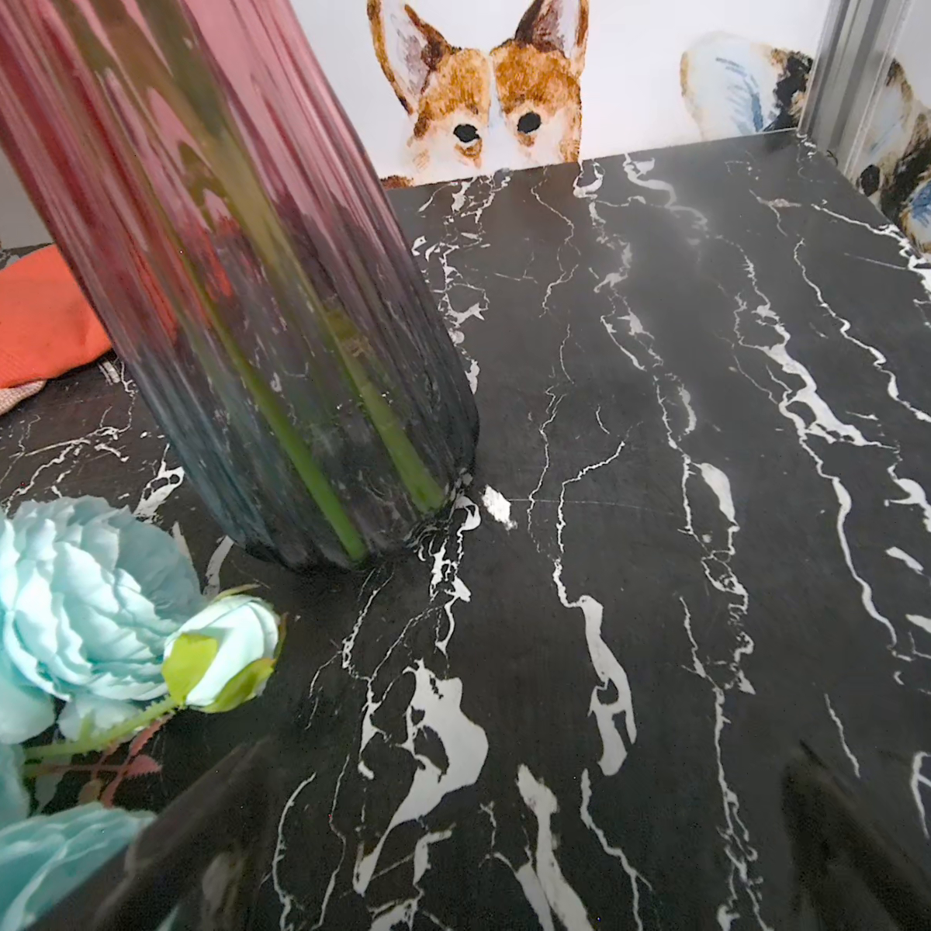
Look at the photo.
From the current fingertip position, the aqua bloom near (77, 586) is reached by moving 0.115 metres left, 0.005 metres up and 0.042 metres forward.
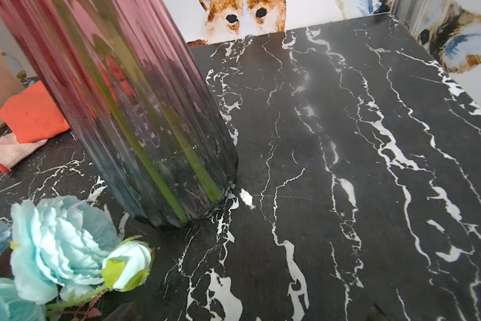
From the current fingertip position, the aqua bloom near (64, 233) is reached by moving 0.110 metres left, 0.002 metres up and 0.046 metres forward.
